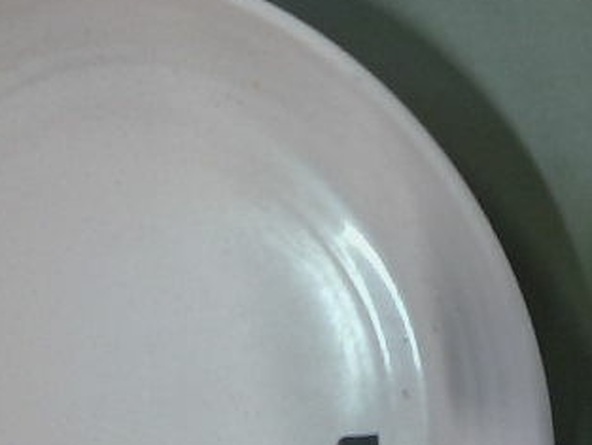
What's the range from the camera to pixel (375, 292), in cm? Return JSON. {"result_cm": 19.6}
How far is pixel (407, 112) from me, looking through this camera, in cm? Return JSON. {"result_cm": 17.5}
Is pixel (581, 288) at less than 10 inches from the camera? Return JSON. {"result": true}
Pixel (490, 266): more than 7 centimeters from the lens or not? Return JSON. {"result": true}
